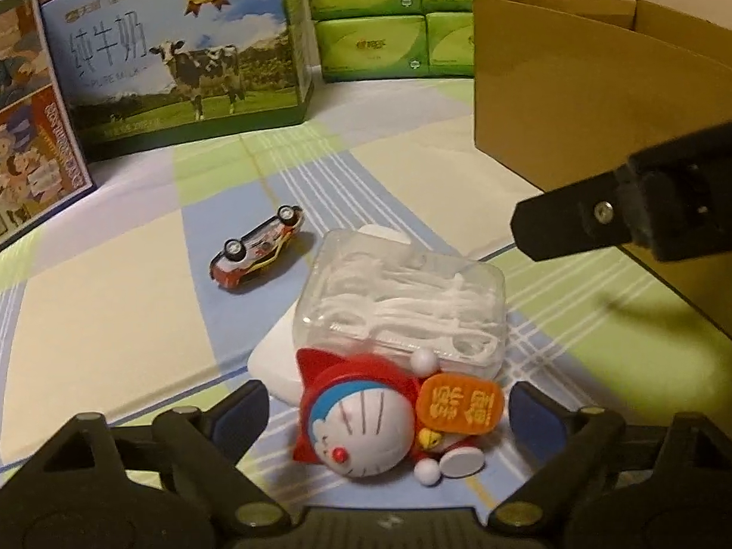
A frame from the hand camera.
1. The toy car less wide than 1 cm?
No
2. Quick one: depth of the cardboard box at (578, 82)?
Close to 22.3 cm.
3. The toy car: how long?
It's 6.3 cm long.
